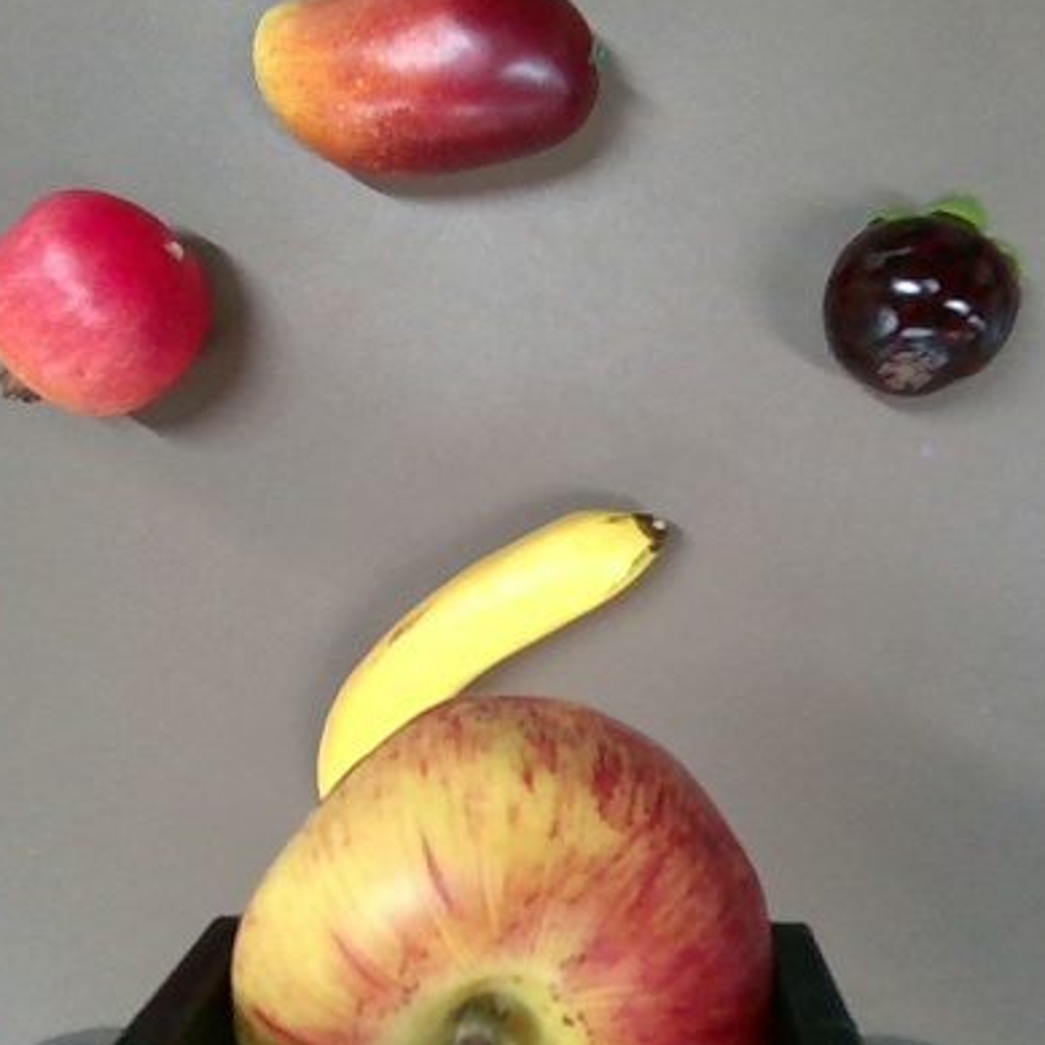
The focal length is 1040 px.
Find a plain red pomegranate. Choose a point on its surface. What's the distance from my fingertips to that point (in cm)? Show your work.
Where the fingertips would meet: pixel (510, 993), depth ≈ 16.4 cm
Plain red pomegranate: pixel (92, 302), depth ≈ 35.6 cm
Forward = object depth − fingertip depth = 35.6 − 16.4 = 19.2 cm
Right of the fingertips ≈ -15.6 cm
Down from the fingertips ≈ -16.5 cm
Distance = √(forward² + right² + down²) = √(19.2² + (-15.6)² + (-16.5)²) = 29.7 cm
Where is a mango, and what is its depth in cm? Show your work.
Position in the image: (428, 57)
Opposite edges: (280, 121), (584, 20)
Size in pixels = √((584 − 280)² + (121 − 20)²) = 320 px
True size ≈ 11.1 cm
Distance from the camera = focal length × true size ÷ size in pixels = 1040 × 11.1 ÷ 320 = 36.1 cm
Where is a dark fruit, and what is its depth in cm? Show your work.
Position in the image: (917, 302)
Opposite edges: (853, 239), (982, 368)
Size in pixels = √((982 − 853)² + (368 − 239)²) = 182 px
True size ≈ 5.9 cm
Distance from the camera = focal length × true size ÷ size in pixels = 1040 × 5.9 ÷ 182 = 33.7 cm
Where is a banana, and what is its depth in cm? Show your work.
Position in the image: (490, 629)
Opposite edges: (322, 731), (642, 514)
Size in pixels = √((642 − 322)² + (731 − 514)²) = 387 px
True size ≈ 15.1 cm
Distance from the camera = focal length × true size ÷ size in pixels = 1040 × 15.1 ÷ 387 = 40.6 cm
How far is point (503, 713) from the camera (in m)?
0.141
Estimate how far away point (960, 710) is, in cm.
39.7
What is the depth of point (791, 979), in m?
0.136
